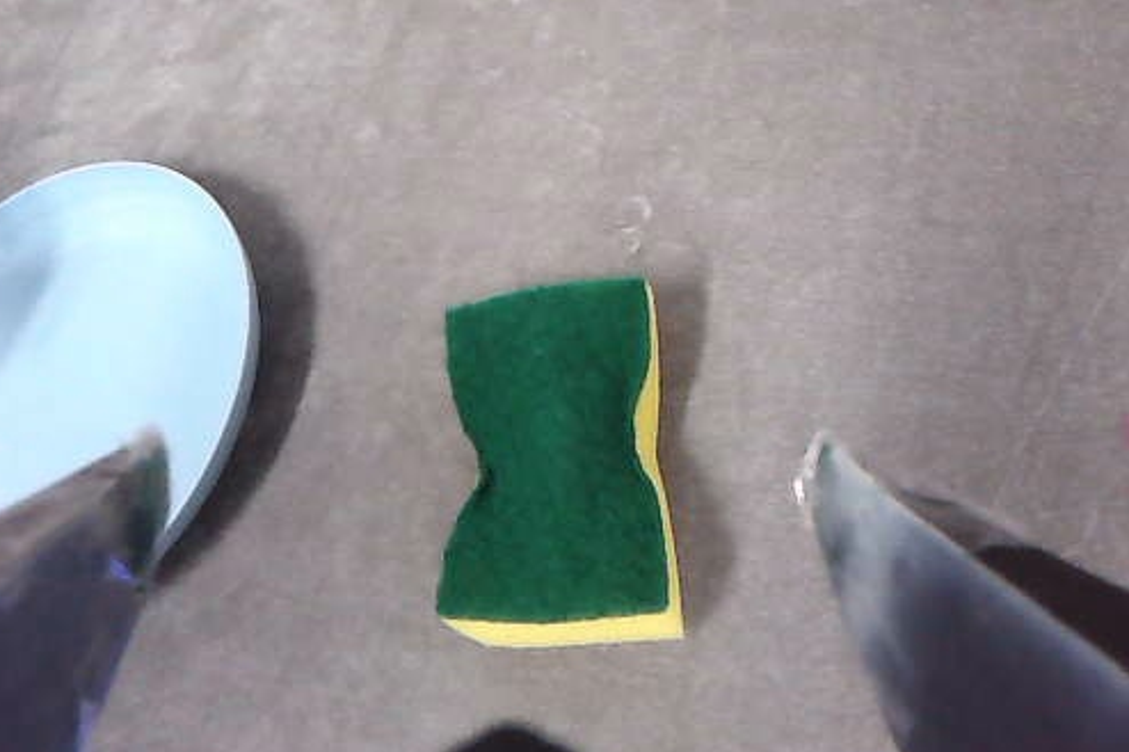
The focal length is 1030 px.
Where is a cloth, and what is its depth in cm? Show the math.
Pixel: (556, 453)
Opposite edges: (533, 286), (563, 646)
Span in the image = sqrt((563 - 533)**2 + (646 - 286)**2) = 361 px
Actual span ~ 10.4 cm
Distance = focal length * actual span / span in the image = 1030 * 10.4 / 361 = 29.7 cm
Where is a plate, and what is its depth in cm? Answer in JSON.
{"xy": [42, 369], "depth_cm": 42.7}
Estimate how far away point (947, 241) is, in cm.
31.0
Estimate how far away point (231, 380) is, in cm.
37.9
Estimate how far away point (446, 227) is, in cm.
38.9
